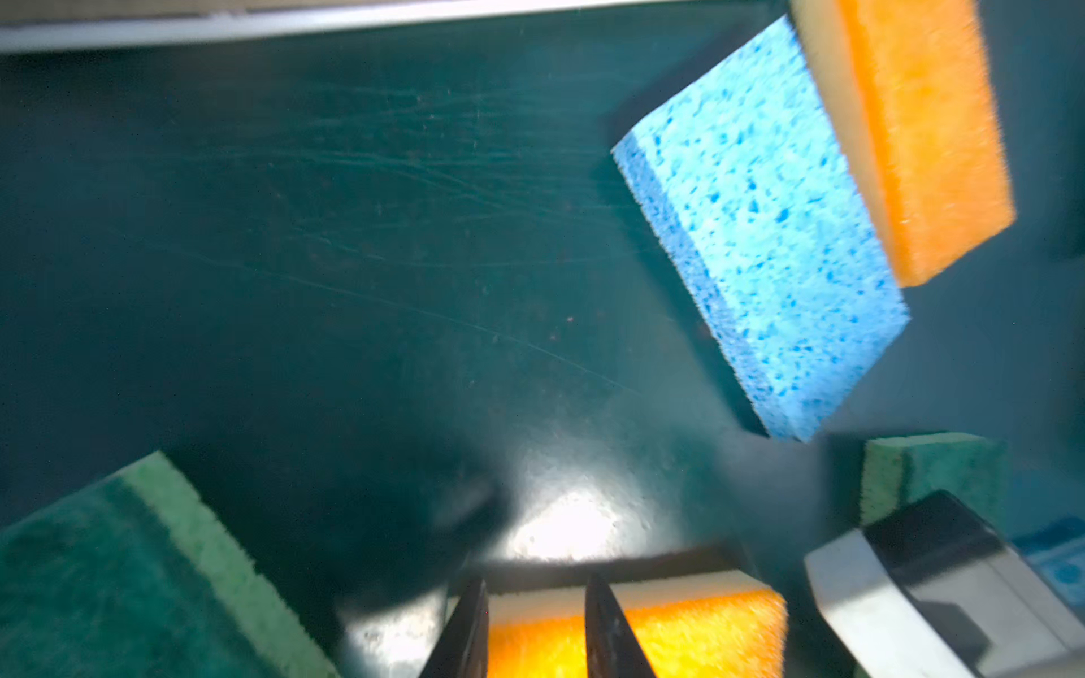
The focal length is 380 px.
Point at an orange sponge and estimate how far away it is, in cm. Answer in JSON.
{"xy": [894, 57], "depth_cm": 13.8}
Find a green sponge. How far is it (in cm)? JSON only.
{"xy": [133, 591], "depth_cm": 7.2}
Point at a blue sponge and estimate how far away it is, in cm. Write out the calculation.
Pixel: (732, 165)
Edges: (696, 81), (861, 375)
Apparent size = √((861 − 696)² + (375 − 81)²) = 337 px
Physical size ≈ 11.8 cm
Distance from the camera = focal length × physical size ÷ apparent size = 380 × 11.8 ÷ 337 = 13.3 cm
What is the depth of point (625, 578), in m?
0.130
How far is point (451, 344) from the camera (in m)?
0.108
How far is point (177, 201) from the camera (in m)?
0.088
